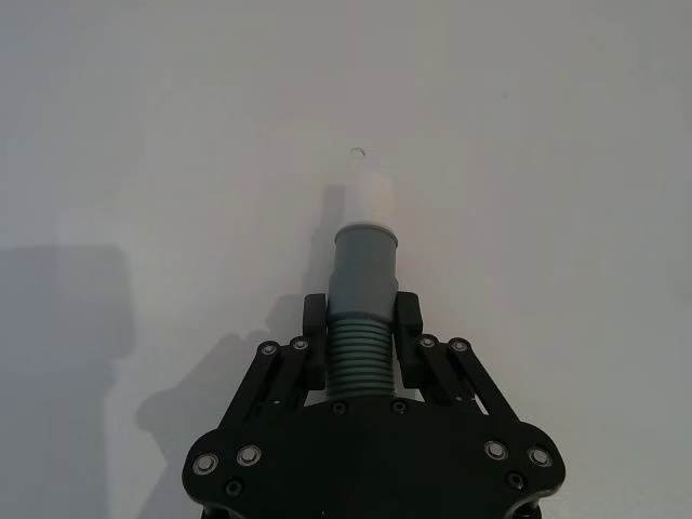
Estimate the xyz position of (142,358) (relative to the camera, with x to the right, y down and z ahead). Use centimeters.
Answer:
(-8.2, 4.0, 17.2)

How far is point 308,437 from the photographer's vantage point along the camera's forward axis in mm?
111

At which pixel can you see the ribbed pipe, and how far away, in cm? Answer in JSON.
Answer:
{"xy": [359, 367], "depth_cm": 15.4}

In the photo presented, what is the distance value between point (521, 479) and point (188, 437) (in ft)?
0.403

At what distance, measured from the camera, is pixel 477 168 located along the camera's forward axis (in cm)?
22.6

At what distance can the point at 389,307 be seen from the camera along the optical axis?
167 millimetres

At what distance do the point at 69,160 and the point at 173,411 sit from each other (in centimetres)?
13.1

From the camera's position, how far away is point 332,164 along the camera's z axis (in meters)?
0.219

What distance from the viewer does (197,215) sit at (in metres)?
0.198

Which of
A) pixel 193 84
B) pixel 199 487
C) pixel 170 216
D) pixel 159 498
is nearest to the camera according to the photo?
pixel 199 487

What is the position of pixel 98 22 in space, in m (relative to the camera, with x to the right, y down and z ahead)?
(-0.146, -0.142, 0.250)

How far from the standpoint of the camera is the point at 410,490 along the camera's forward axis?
0.097 meters

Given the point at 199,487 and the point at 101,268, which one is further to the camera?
the point at 101,268

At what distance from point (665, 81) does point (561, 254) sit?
0.531ft

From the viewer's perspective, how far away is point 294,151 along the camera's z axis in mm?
221

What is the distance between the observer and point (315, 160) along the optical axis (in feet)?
0.720

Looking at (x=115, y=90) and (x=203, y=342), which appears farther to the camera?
(x=115, y=90)

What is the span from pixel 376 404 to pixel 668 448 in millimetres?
137
